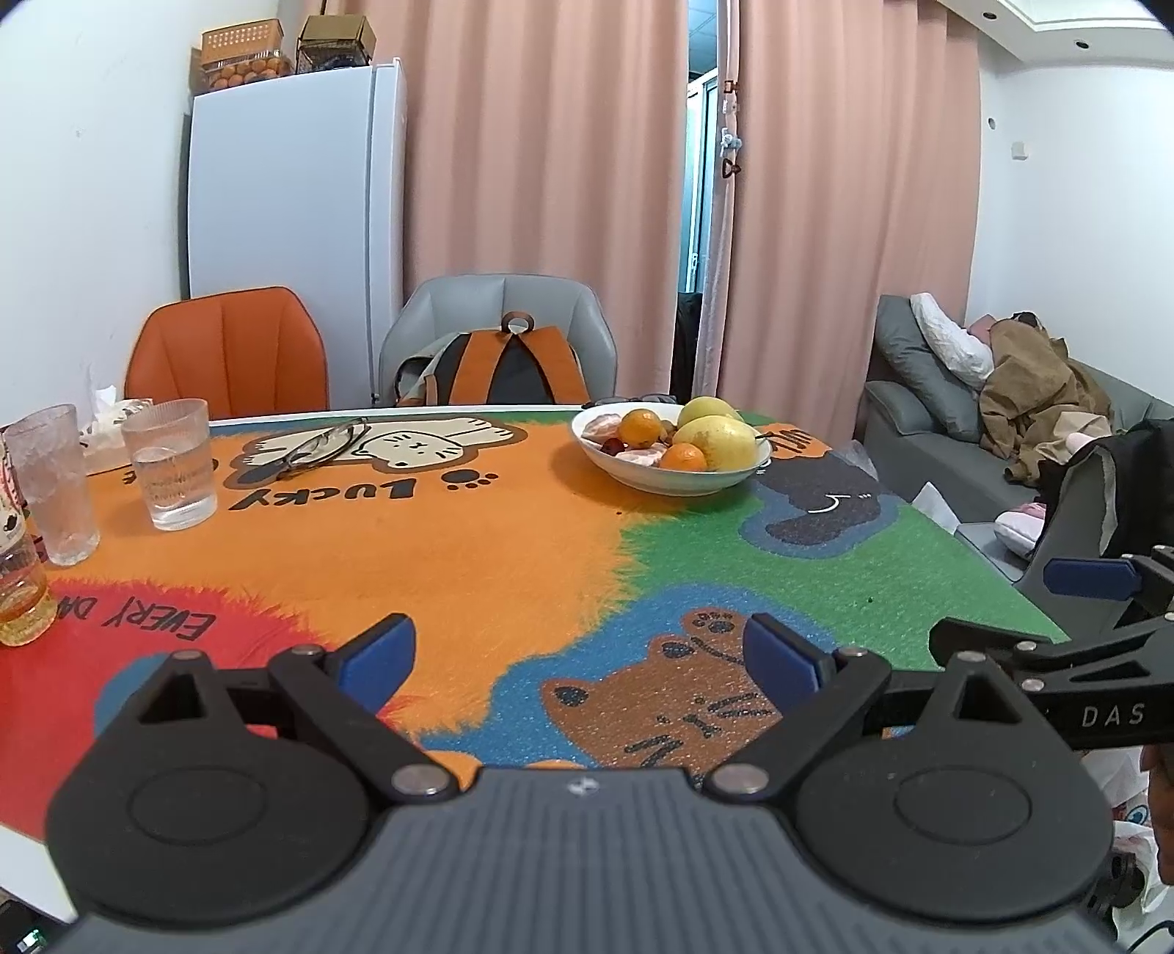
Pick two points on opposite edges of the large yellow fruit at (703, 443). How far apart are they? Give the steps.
Actual span ~ 7.9 cm
Edges: (673, 443), (756, 443)
Apparent span = 756 - 673 = 83 px
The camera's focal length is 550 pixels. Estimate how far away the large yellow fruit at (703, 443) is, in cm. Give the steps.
Distance = focal length * actual span / apparent span = 550 * 7.9 / 83 = 52.3 cm
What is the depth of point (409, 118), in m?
1.34
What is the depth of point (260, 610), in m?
0.31
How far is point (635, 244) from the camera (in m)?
1.67
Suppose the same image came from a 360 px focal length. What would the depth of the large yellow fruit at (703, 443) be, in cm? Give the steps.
Distance = focal length * actual span / apparent span = 360 * 7.9 / 83 = 34.3 cm
